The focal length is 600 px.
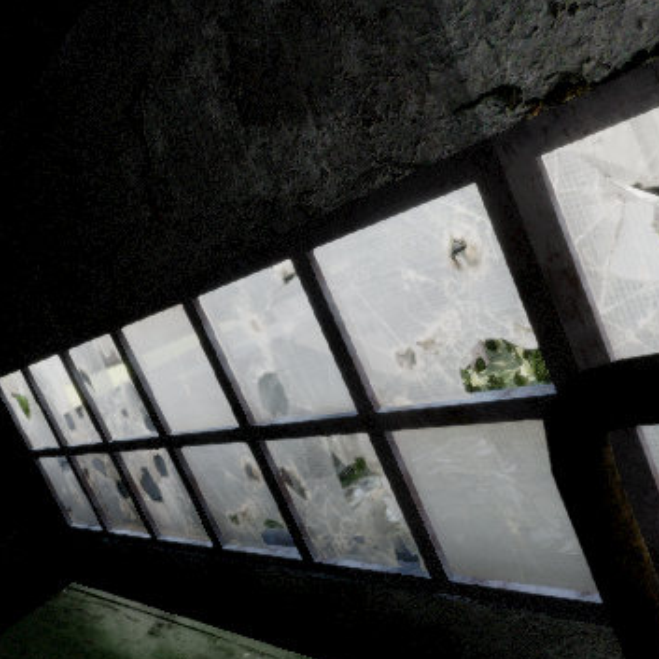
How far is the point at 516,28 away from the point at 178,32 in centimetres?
202

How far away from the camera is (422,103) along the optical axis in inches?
101

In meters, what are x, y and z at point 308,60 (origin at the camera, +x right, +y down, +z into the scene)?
(-0.10, -1.31, 2.87)

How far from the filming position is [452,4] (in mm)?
2318

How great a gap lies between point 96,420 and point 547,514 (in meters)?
6.30

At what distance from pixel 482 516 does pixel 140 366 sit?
556 cm

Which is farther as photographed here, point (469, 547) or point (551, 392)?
point (469, 547)

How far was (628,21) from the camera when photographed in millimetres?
1961

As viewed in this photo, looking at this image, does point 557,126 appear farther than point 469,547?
No

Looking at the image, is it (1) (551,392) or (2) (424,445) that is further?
(2) (424,445)

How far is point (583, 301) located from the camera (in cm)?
250

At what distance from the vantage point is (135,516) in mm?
14078

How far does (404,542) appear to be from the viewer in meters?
7.39

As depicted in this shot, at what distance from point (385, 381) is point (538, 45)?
13035mm

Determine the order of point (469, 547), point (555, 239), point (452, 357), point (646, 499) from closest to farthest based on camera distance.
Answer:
point (555, 239), point (646, 499), point (469, 547), point (452, 357)

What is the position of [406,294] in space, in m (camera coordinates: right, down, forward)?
(2.88, -1.34, 22.09)

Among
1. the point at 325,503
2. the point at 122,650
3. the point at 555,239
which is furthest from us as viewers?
the point at 325,503

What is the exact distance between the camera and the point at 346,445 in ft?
45.1

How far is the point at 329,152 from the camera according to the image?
9.87 feet

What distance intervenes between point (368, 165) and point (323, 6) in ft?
2.42

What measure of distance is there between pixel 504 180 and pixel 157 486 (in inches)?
538

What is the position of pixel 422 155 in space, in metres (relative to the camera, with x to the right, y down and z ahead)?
(0.43, -0.79, 2.67)

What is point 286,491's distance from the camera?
15.4 ft
